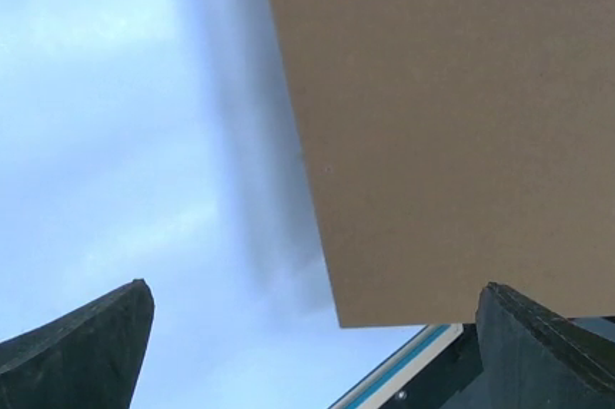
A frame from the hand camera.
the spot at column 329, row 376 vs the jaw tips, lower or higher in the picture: lower
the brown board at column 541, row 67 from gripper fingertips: 175 millimeters
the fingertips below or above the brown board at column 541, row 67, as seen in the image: below
